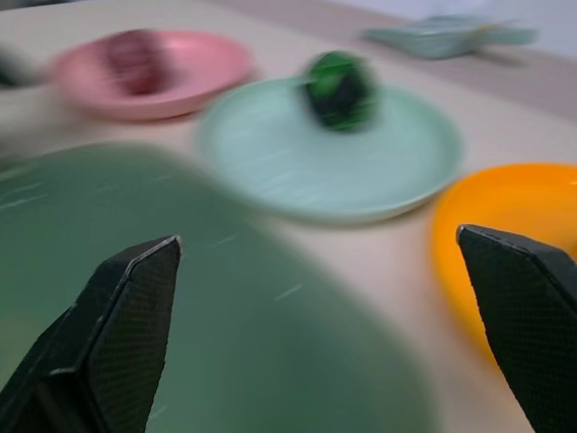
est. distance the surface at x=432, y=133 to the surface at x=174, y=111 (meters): 0.212
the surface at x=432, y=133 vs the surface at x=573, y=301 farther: surface at x=432, y=133
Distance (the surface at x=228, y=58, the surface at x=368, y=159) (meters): 0.218
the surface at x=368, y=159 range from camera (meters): 0.298
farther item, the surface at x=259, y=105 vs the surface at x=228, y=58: surface at x=228, y=58
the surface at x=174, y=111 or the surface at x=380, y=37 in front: surface at x=174, y=111
